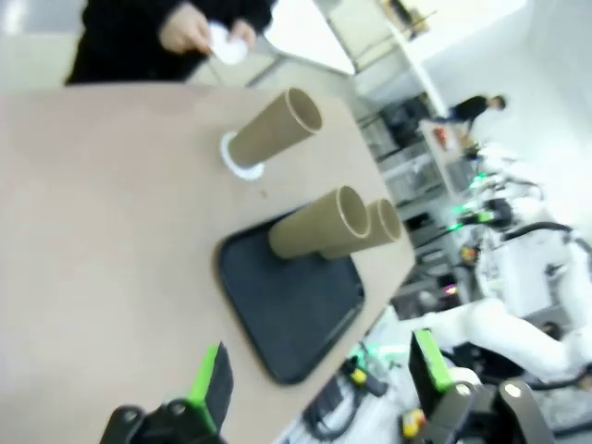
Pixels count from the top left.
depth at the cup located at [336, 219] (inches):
18.9
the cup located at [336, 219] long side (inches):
6.6
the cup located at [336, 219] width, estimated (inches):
2.9
